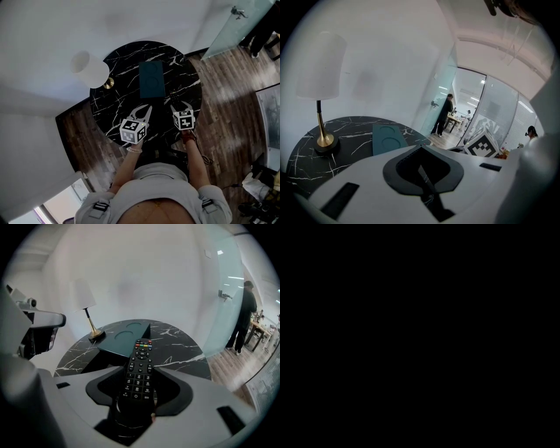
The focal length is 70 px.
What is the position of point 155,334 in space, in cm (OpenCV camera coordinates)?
(8.7, -0.6, 37.6)

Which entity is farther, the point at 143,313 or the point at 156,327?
the point at 143,313

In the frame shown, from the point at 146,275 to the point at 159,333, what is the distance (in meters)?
0.487

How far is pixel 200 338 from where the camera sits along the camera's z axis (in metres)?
0.754

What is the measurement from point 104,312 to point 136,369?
2.172 ft

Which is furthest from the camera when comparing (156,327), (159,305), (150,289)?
(159,305)

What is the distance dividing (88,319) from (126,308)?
333 millimetres

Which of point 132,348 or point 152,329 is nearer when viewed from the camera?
point 132,348

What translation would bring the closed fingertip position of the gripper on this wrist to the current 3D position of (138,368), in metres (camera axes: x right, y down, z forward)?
(0.004, 0.005, 0.001)

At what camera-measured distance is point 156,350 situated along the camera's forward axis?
27.3 centimetres

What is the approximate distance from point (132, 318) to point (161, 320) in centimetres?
28.4

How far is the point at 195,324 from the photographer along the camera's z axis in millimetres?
646

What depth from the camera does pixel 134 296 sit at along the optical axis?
0.524 m

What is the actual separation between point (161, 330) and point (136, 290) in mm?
392

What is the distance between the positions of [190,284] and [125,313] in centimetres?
67.3

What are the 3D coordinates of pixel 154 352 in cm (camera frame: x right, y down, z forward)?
(6.0, 7.3, 26.2)

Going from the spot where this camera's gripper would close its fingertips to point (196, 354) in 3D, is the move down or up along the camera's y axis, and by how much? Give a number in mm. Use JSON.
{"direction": "down", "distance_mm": 26}

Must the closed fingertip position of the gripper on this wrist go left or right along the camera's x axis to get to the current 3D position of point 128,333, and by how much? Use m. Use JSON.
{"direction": "left", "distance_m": 0.042}

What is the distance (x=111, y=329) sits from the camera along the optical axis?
1.638ft

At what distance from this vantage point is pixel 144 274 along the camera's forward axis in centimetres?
42.3

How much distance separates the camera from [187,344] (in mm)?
272

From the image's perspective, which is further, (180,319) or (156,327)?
(180,319)

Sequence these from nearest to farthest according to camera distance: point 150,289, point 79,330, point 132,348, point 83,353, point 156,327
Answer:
point 132,348 < point 83,353 < point 156,327 < point 150,289 < point 79,330

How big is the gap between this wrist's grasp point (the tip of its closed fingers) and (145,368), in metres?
0.017

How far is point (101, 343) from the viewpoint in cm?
23.8

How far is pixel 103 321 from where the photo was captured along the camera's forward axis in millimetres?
646

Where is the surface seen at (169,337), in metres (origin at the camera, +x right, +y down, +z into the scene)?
(0.159, 0.013, 0.332)
